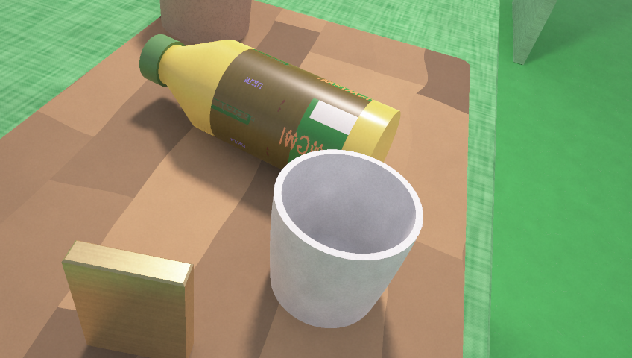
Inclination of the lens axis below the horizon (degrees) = 42°
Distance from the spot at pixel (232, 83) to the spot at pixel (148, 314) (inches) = 5 inches
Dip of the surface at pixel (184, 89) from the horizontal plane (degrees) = 77°
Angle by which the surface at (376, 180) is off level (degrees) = 88°
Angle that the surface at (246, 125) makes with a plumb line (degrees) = 10°
